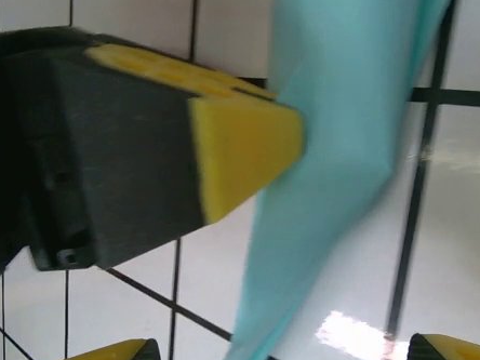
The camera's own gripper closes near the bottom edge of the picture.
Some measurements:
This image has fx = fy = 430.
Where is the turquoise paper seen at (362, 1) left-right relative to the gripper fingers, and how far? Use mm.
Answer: right 22
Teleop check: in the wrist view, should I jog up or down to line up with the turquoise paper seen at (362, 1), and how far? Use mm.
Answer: up 69
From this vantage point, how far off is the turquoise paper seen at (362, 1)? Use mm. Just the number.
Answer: 117
